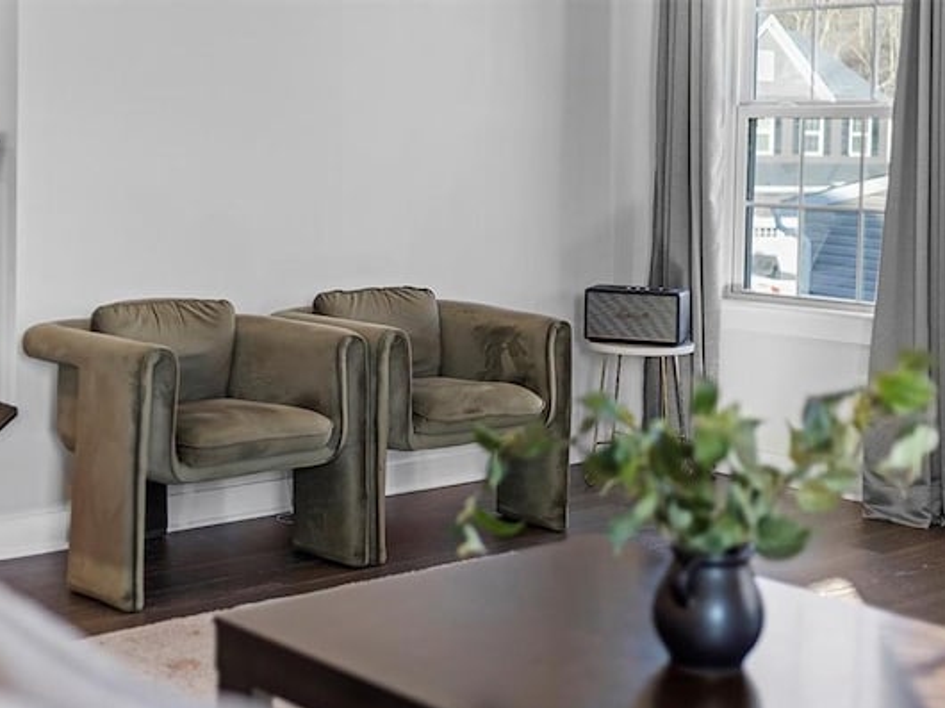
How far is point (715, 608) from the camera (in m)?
2.60
